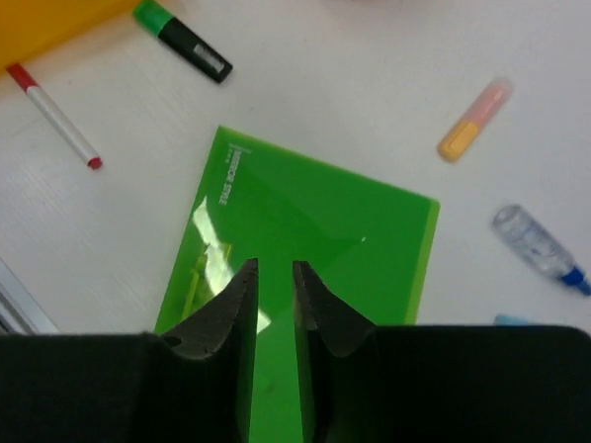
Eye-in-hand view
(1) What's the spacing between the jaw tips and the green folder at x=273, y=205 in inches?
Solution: 9.2
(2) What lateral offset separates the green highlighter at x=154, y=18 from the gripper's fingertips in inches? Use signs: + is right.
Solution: -4.5
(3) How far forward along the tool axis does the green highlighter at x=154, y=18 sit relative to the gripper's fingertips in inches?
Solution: 11.7
